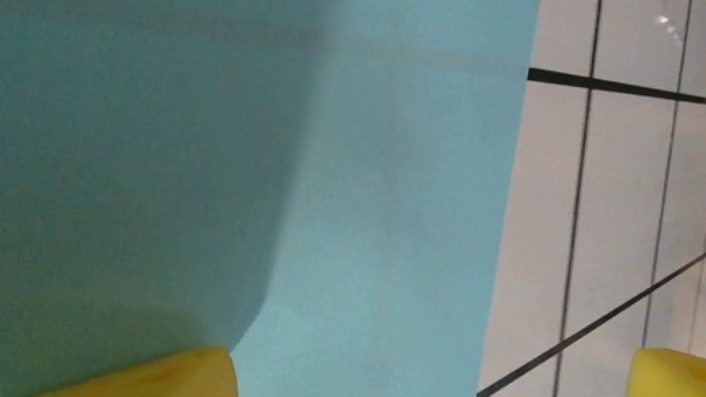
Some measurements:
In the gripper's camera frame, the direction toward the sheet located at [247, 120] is up.
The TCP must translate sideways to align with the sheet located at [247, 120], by 3.2 cm left.
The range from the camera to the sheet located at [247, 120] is 9.4 cm.
